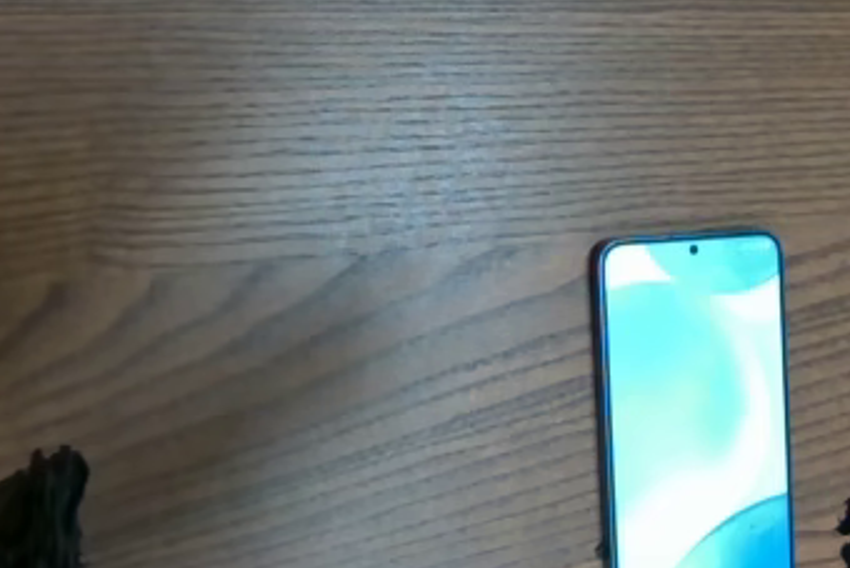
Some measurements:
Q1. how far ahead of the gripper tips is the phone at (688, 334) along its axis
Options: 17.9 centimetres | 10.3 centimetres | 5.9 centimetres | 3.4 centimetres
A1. 17.9 centimetres

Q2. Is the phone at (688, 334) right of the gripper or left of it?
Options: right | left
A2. right

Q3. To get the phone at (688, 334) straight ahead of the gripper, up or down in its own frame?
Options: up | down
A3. down

